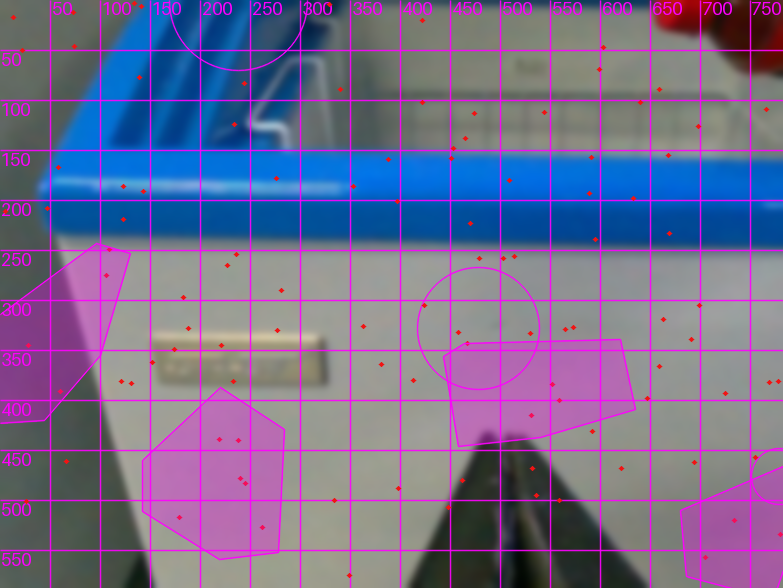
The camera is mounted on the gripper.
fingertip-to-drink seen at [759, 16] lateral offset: 123 millimeters to the right
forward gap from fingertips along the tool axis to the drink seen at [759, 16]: 243 millimeters
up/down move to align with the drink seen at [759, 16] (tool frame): 16 millimeters up
